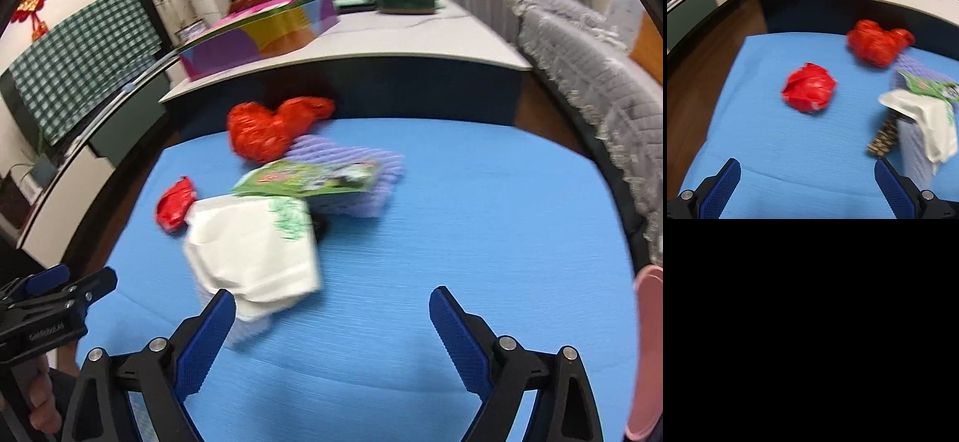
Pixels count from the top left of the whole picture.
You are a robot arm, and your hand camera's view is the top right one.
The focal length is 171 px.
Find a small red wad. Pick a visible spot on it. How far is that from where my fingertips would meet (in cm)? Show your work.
Where the fingertips would meet: at (808, 155), depth ≈ 13.1 cm
Small red wad: at (808, 90), depth ≈ 23.8 cm
Forward = object depth − fingertip depth = 23.8 − 13.1 = 10.7 cm
Right of the fingertips ≈ 0.0 cm
Down from the fingertips ≈ -6.4 cm
Total distance = √(forward² + right² + down²) = √(10.7² + 0.0² + (-6.4)²) = 12.5 cm
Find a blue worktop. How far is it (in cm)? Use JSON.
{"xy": [797, 141], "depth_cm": 22.6}
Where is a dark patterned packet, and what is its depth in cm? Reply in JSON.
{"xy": [883, 136], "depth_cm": 20.2}
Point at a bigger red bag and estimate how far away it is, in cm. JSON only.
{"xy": [877, 44], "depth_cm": 24.4}
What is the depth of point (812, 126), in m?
0.236
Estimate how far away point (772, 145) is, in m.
0.226
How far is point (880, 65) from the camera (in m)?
0.269
